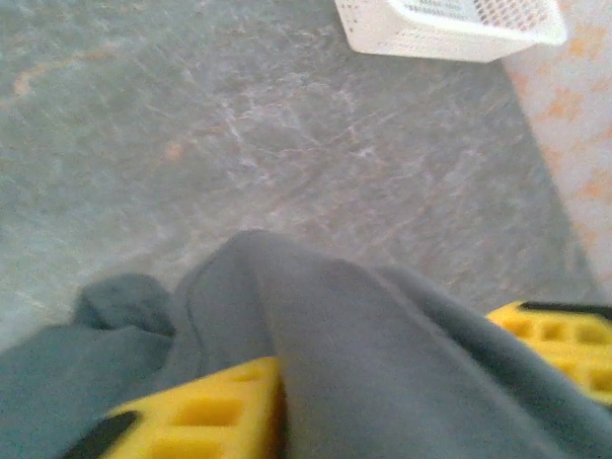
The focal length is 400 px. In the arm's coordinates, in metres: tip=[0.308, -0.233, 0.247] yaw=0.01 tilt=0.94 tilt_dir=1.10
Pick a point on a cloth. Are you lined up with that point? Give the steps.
Cloth: at (395, 372)
Going straight down, the gripper lands at: (324, 364)
Gap right in the picture ≈ 0.002 m
Gap up in the picture ≈ -0.002 m
Picture right, in the arm's axes = (cos(yaw), sin(yaw)) = (cos(0.01), sin(0.01)) = (1.000, 0.010)
Picture up, in the arm's axes = (-sin(yaw), cos(yaw)) = (-0.010, 1.000)
Move = gap right * picture right + gap up * picture up = 0.002 * (1.000, 0.010) + (-0.002) * (-0.010, 1.000) = (0.002, -0.002) m
Target = tip + move = (0.308, -0.233) + (0.002, -0.002) = (0.310, -0.235) m
Distance to move = sqrt(0.002^2 + (-0.002)^2) = 0.003 m
Lined up (within 0.02 m)? 0.003 < 0.02, so yes
